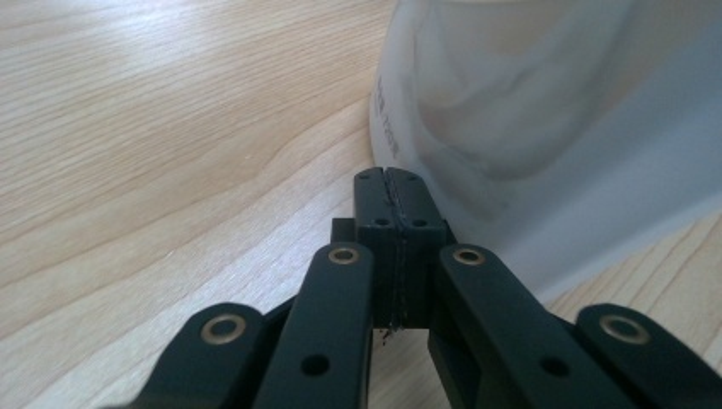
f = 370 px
<question>I want to know how far the point at <87, 334> is from the camera. Round it. Don't use digits.</question>
<answer>Four inches</answer>
<question>camera to the point at <128, 253> distance pls
Round it. Don't use digits.</question>
<answer>Four inches</answer>
<question>Which is at a greater distance from the camera, the point at <26, 159> or the point at <387, 212>?</question>
<answer>The point at <26, 159></answer>
